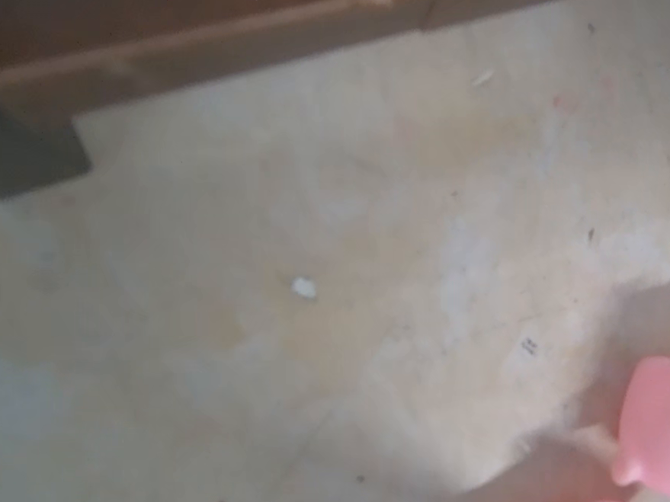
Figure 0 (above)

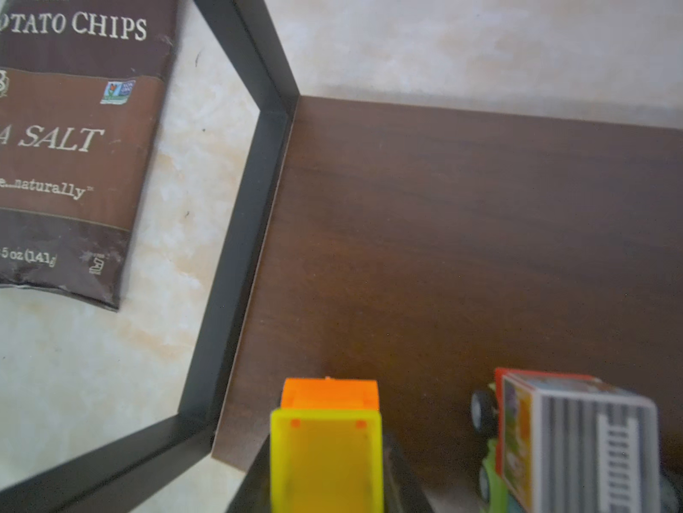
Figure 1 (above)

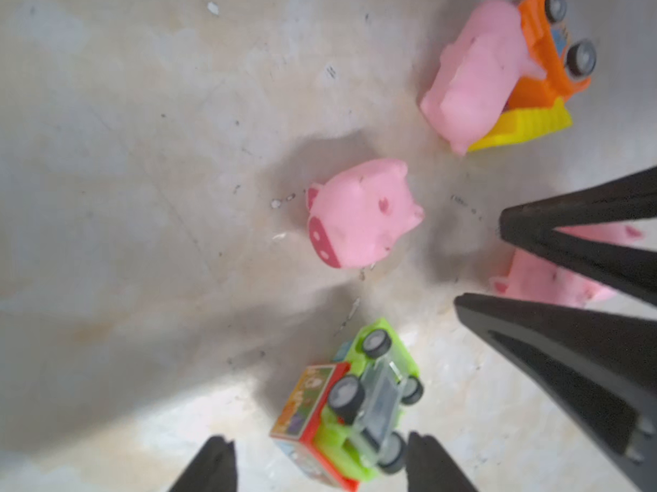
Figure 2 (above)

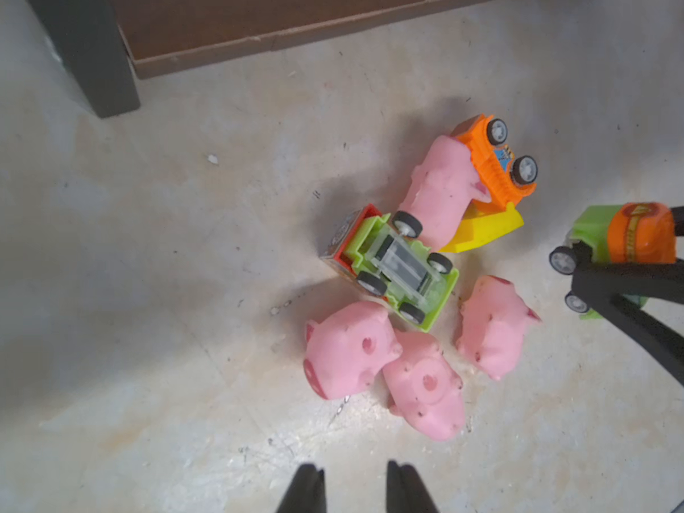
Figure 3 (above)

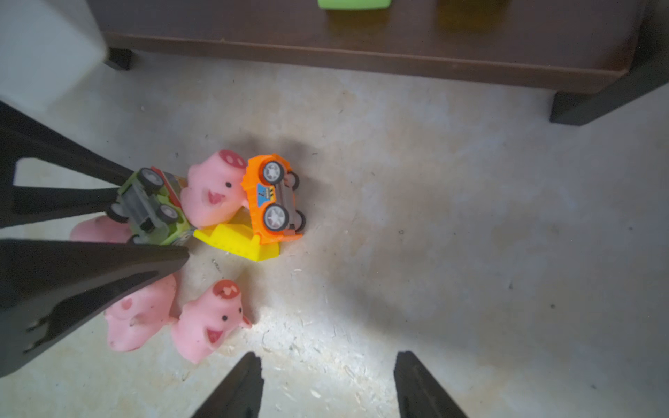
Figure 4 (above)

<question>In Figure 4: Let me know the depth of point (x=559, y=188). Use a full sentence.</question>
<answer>Point (x=559, y=188) is at a depth of 11.6 centimetres.</answer>
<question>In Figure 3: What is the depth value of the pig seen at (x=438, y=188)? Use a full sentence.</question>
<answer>The estimated depth of the pig seen at (x=438, y=188) from the camera is 15.9 centimetres.</answer>
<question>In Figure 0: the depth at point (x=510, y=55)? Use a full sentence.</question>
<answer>Point (x=510, y=55) lies at roughly 9.7 centimetres from the camera.</answer>
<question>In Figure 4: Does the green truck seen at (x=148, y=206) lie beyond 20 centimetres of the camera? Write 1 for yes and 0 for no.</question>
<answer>0</answer>
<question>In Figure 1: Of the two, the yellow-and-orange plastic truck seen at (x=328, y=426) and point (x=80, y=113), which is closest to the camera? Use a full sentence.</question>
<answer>Looking at the yellow-and-orange plastic truck seen at (x=328, y=426) and point (x=80, y=113), what sits nearer the lens is the yellow-and-orange plastic truck seen at (x=328, y=426).</answer>
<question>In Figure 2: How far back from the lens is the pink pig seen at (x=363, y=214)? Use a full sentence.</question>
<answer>The scene depth at the pink pig seen at (x=363, y=214) is 11.7 centimetres.</answer>
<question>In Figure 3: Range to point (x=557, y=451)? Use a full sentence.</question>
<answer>The camera sees point (x=557, y=451) at a depth of 23.8 centimetres.</answer>
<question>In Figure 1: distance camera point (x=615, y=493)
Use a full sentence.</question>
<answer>The camera sees point (x=615, y=493) at a depth of 6.9 centimetres.</answer>
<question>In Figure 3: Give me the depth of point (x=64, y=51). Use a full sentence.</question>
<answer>Measured from the camera, point (x=64, y=51) is 9.0 centimetres away.</answer>
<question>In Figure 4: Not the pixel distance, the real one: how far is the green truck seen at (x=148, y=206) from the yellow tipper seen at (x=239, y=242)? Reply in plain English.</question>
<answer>Straight-line distance, the green truck seen at (x=148, y=206) to the yellow tipper seen at (x=239, y=242): 5.4 centimetres.</answer>
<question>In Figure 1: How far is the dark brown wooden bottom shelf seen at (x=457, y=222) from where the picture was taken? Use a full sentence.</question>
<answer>The depth of the dark brown wooden bottom shelf seen at (x=457, y=222) is 12.3 centimetres.</answer>
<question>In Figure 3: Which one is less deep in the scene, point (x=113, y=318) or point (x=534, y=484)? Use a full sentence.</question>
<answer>Measured from the camera, the closer of point (x=113, y=318) and point (x=534, y=484) is point (x=113, y=318).</answer>
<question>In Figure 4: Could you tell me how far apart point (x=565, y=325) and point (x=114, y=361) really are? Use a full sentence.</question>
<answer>A straight line from point (x=565, y=325) to point (x=114, y=361) would be 28.6 centimetres long.</answer>
